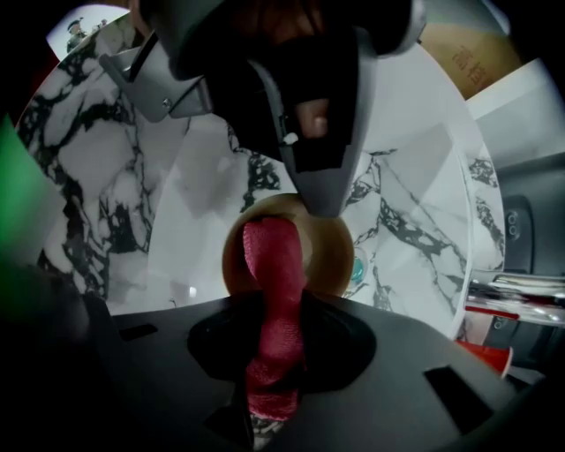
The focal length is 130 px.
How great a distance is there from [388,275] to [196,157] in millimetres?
305

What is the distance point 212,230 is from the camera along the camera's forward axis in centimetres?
14.5

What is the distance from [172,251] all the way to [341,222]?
0.630 ft

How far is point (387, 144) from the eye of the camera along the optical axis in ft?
0.538

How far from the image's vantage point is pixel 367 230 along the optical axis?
186mm

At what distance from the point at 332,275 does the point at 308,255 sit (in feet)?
0.125

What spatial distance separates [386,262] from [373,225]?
61mm

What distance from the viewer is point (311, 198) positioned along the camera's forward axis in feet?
0.248

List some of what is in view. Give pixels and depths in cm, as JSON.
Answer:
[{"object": "round brown bowl", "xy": [328, 257], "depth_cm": 13.9}, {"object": "red woven cloth", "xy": [272, 264], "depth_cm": 9.5}]

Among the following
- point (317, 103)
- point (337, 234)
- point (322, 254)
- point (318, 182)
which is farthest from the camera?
point (322, 254)

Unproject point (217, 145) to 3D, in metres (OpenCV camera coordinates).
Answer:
(-0.085, -0.105, 0.150)

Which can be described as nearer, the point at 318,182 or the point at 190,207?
the point at 318,182

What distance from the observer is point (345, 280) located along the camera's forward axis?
4.73 inches

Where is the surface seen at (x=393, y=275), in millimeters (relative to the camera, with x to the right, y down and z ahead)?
(150, 70, 143)

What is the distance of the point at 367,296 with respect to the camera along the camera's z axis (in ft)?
0.574

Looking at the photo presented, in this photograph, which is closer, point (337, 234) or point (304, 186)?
point (304, 186)

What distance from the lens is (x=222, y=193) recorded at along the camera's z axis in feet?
0.490

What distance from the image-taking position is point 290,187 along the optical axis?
165mm
